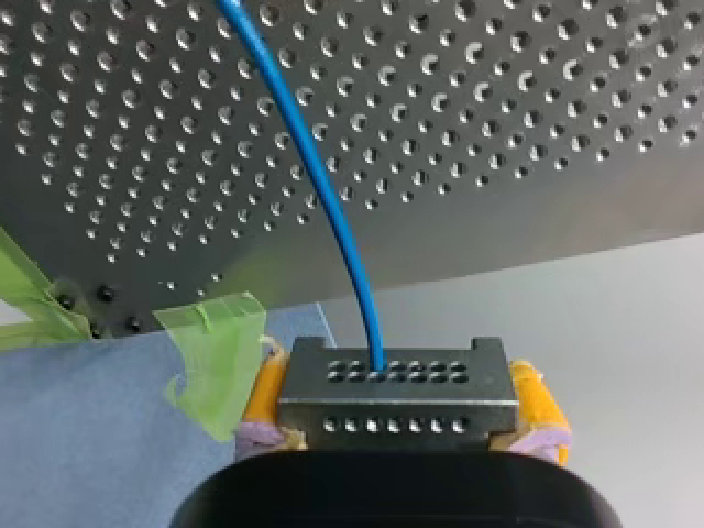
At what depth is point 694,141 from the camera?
31.6cm

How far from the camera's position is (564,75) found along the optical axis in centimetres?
29.8

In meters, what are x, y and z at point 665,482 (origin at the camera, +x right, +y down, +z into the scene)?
(0.330, 0.231, 0.677)

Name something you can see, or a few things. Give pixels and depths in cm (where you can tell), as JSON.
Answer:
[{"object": "perforated table", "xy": [584, 100], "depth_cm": 30.5}, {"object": "blue sheet", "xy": [56, 441], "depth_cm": 58.1}, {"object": "blue cable", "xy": [322, 179]}, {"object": "connector", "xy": [394, 381], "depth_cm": 11.5}]

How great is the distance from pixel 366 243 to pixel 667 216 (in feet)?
0.541

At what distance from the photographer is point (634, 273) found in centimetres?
40.7

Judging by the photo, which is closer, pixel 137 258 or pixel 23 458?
pixel 137 258

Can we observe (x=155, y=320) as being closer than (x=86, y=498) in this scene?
Yes

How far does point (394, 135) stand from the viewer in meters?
0.326

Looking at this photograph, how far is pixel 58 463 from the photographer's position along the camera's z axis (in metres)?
0.592

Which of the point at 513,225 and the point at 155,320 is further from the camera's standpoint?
the point at 155,320

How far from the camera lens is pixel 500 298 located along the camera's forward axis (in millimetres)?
429

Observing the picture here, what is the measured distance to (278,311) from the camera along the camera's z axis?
0.441 metres

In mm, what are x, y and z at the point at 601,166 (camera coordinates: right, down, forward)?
(126, -49, 330)

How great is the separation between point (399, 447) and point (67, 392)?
0.511 metres

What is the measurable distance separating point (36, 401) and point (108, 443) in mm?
68

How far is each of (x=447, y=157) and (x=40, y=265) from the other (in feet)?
0.830

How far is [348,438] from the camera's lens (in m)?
0.113
